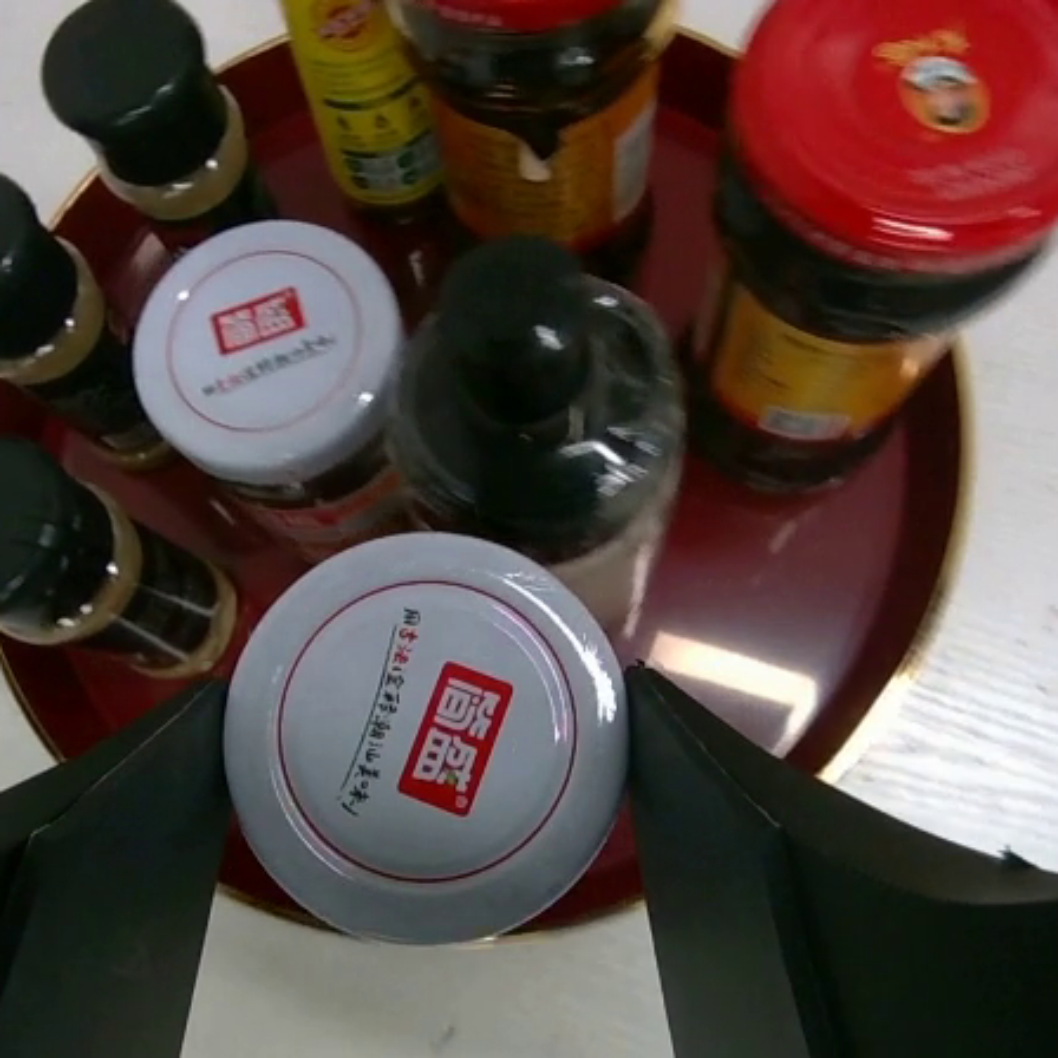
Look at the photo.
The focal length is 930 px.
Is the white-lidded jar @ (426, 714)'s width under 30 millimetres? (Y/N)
N.

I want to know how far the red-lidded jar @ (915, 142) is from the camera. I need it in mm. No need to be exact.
It's roughly 155 millimetres from the lens.

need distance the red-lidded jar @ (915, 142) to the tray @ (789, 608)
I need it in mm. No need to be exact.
144 millimetres

